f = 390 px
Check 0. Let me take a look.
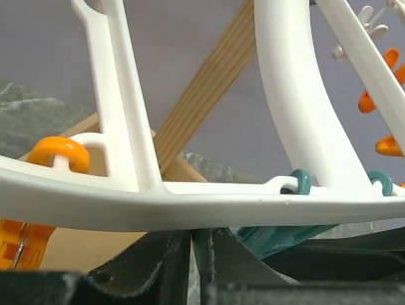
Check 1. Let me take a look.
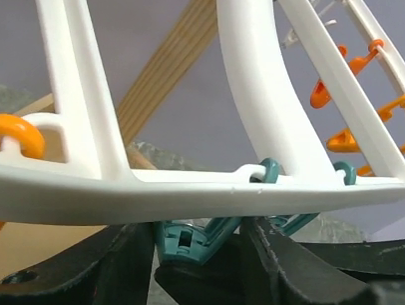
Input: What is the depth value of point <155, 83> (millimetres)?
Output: 526 millimeters
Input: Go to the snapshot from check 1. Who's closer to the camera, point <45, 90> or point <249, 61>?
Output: Point <249, 61>
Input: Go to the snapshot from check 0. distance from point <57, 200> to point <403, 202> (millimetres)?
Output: 122 millimeters
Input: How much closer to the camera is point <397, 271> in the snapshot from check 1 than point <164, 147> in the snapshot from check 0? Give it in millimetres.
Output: 472 millimeters
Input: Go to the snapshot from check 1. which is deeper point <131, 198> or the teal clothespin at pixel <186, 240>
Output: The teal clothespin at pixel <186, 240>
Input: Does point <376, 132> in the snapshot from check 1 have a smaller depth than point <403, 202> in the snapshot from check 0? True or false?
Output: False
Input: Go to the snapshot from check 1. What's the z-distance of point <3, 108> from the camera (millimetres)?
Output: 607 millimeters
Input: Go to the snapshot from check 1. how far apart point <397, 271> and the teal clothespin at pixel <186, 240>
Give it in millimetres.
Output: 87 millimeters
